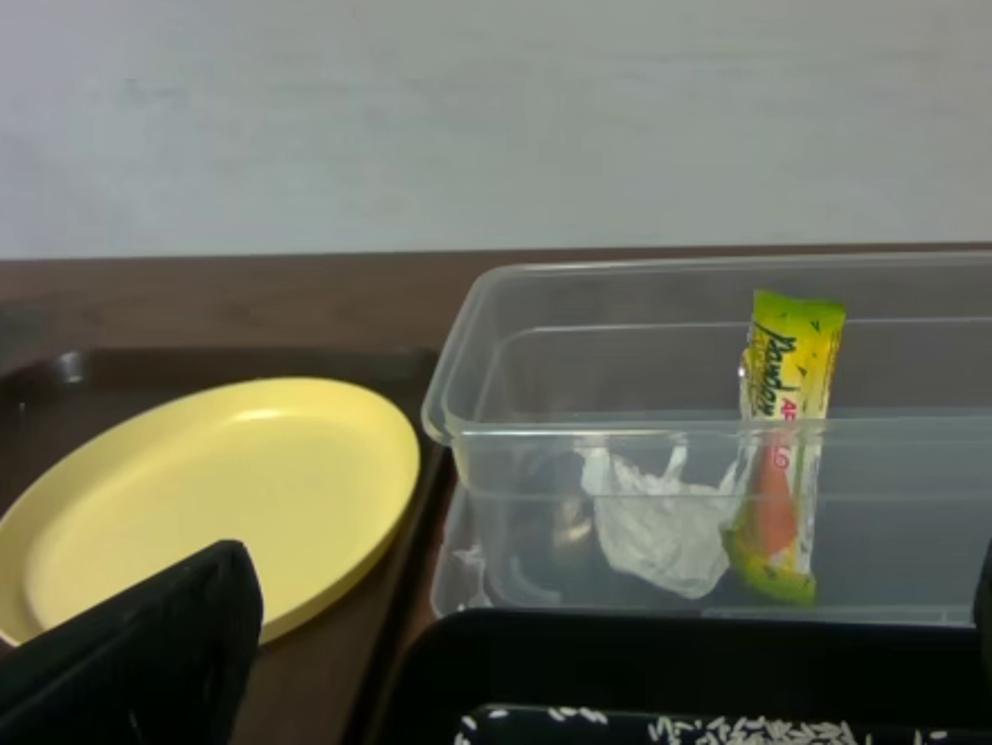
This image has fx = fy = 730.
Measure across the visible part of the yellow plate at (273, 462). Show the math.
Real size ≈ 18.2 cm
Opposite edges: (8, 514), (406, 507)
Size in pixels = √((406 − 8)² + (514 − 507)²) = 398 px
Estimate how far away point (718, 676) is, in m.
0.25
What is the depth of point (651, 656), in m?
0.25
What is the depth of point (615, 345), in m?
0.36
